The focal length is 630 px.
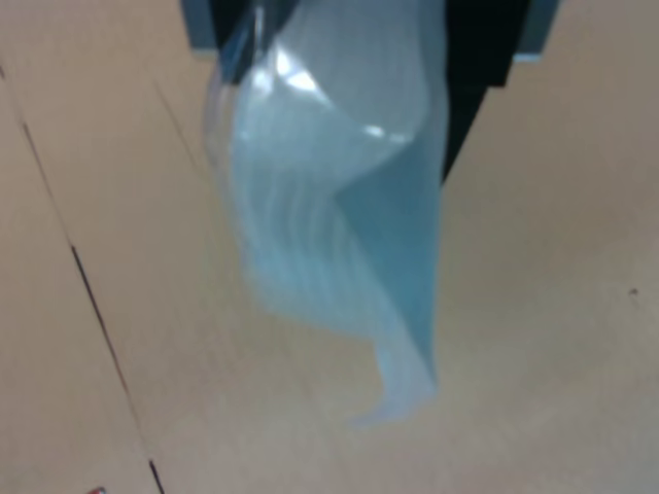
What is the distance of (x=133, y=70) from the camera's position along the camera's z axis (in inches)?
13.85

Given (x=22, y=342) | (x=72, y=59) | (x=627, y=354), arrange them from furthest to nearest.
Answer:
(x=72, y=59) > (x=22, y=342) > (x=627, y=354)

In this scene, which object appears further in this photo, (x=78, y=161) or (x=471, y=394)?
(x=78, y=161)

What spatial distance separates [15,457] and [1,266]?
0.309 feet

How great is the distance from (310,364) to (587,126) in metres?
0.17

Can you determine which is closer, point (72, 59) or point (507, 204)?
point (507, 204)

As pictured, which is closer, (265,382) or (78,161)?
(265,382)

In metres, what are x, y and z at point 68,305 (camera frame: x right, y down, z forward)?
(-0.126, 0.029, 0.306)

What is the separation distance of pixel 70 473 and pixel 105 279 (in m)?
0.09

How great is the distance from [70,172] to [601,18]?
0.28 metres

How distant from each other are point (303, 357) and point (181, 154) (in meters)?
0.12

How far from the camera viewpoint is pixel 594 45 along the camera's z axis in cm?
31.7

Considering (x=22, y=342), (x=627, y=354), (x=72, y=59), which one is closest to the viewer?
(x=627, y=354)

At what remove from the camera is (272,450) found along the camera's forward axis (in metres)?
0.27

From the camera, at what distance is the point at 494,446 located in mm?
257

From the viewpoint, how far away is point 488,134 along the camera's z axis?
30.7cm

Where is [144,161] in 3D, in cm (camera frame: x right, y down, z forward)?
(-9.7, -4.4, 32.9)

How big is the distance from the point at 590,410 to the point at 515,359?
34 mm

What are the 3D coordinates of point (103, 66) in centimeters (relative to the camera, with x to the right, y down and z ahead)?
(-12.7, -10.0, 35.6)

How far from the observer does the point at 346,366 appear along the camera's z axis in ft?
0.91

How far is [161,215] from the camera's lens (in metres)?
0.32

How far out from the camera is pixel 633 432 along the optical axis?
0.25 meters

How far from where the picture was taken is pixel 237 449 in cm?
27.1
